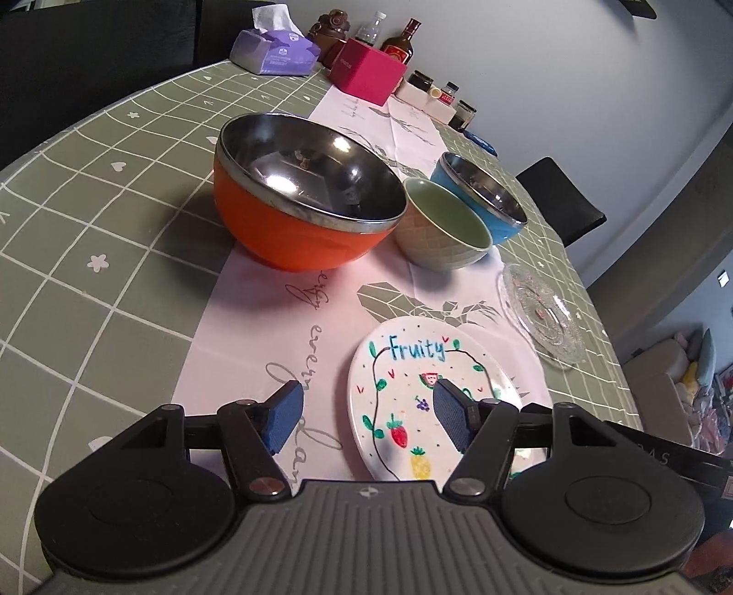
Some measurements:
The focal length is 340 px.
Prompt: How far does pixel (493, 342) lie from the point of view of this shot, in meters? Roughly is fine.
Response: approx. 0.30 meters

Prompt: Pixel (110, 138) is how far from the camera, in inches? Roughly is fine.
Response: approx. 9 inches

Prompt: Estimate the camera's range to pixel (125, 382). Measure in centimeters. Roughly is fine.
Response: approx. 13 centimeters

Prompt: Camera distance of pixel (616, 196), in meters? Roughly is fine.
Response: approx. 1.19 meters

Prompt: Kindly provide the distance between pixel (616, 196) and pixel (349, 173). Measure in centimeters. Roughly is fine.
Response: approx. 154 centimeters

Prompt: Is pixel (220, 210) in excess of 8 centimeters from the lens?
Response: yep

